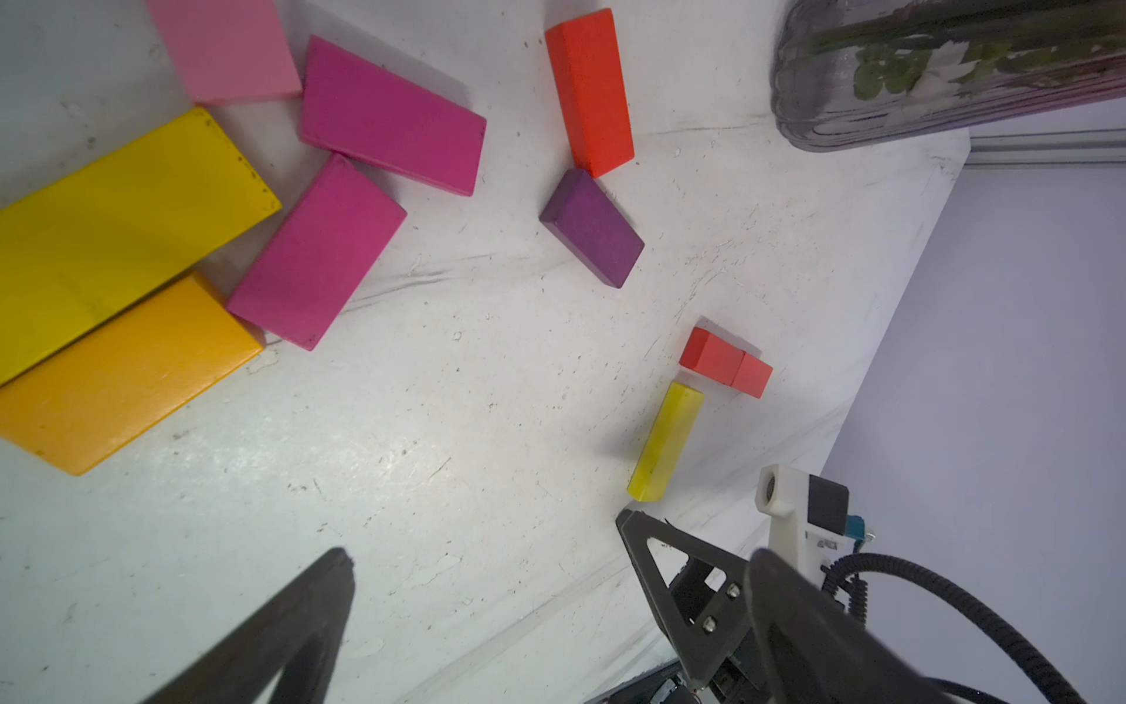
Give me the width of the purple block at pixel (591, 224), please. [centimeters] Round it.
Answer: 3 centimeters.
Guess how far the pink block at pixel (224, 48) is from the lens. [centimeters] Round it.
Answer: 11 centimeters.
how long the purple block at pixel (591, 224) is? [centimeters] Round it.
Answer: 6 centimeters.
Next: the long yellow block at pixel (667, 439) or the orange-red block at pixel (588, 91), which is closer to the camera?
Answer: The orange-red block.
